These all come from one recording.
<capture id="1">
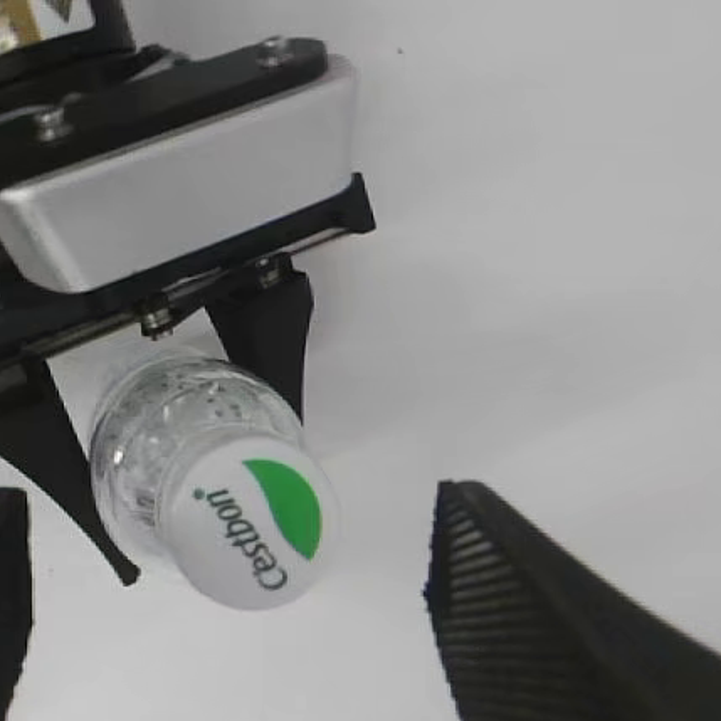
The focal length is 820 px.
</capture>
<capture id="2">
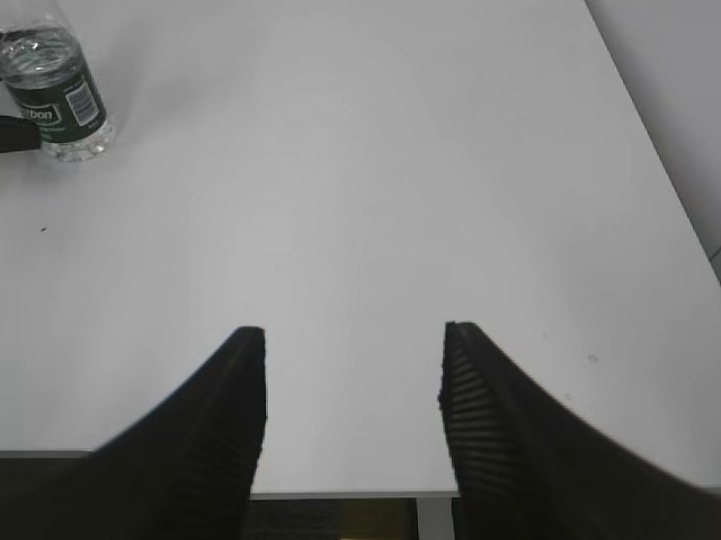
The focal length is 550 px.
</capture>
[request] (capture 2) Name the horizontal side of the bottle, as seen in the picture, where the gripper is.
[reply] Right
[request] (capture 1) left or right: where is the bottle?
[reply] Left
